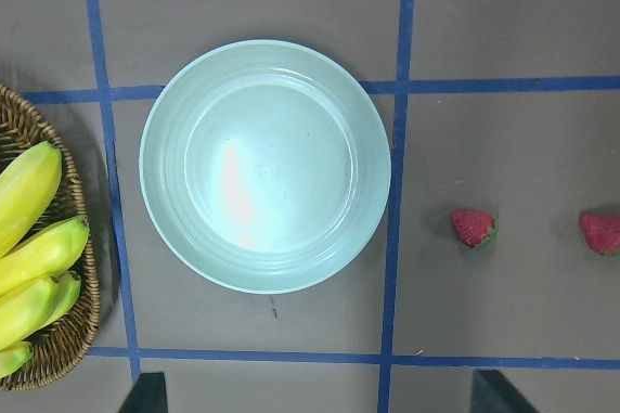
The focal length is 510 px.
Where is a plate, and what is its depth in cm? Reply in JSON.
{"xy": [265, 159], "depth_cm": 41.3}
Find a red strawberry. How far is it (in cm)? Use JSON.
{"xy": [474, 224], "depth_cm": 39.5}
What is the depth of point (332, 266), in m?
0.418
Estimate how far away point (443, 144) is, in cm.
40.3
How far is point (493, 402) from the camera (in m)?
0.128
